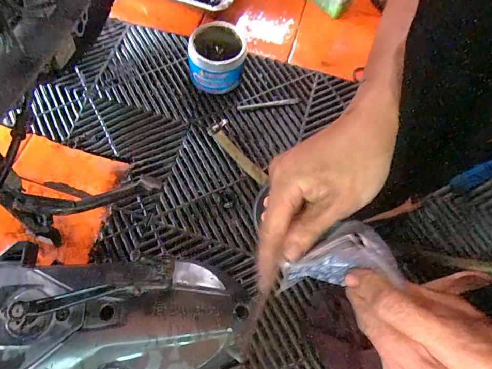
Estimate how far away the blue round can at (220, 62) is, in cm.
61.2
